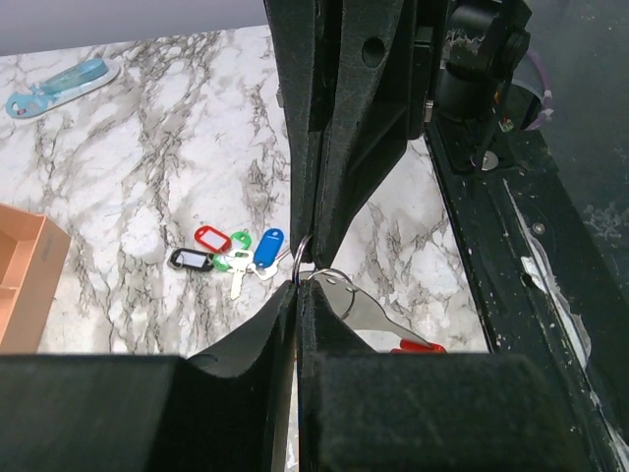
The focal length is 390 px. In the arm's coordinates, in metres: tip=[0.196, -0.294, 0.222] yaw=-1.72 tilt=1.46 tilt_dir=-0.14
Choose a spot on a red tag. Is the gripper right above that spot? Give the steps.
Red tag: pixel (208, 236)
Where the gripper would land: (334, 400)
Gap right in the picture ≈ -0.126 m
Gap up in the picture ≈ 0.165 m
Picture right, in the arm's axes = (cos(yaw), sin(yaw)) = (cos(-1.72), sin(-1.72)) = (-0.149, -0.989)
Picture up, in the arm's axes = (-sin(yaw), cos(yaw)) = (0.989, -0.149)
Move = gap right · picture right + gap up · picture up = -0.126 · (-0.149, -0.989) + 0.165 · (0.989, -0.149) = (0.182, 0.100) m
New position = tip + move = (0.196, -0.294) + (0.182, 0.100) = (0.378, -0.194) m
Distance to move = √(0.182² + 0.100²) = 0.208 m
Lined up (within 0.02 m)? 0.208 ≥ 0.02, so no
